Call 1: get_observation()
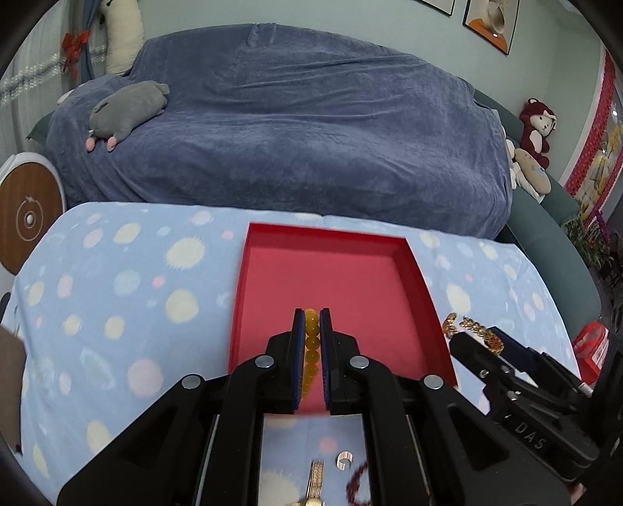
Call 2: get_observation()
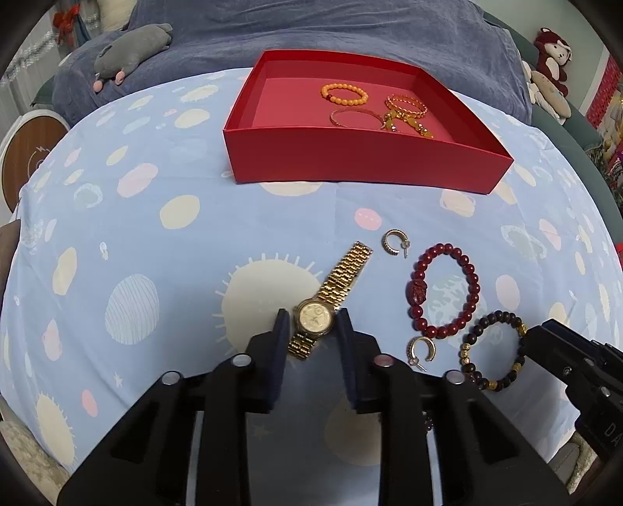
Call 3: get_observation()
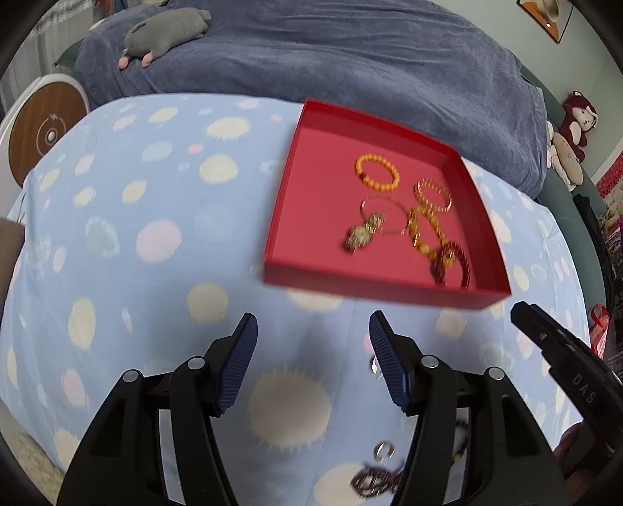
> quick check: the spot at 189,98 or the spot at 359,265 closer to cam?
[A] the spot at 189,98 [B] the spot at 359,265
[B]
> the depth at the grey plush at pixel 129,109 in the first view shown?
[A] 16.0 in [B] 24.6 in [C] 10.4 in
[B]
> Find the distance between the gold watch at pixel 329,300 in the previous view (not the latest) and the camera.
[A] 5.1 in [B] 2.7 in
[A]
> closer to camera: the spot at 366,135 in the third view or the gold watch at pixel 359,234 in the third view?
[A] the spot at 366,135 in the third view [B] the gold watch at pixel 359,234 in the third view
[B]
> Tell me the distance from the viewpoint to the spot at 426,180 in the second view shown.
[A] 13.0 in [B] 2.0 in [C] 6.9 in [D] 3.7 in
[C]
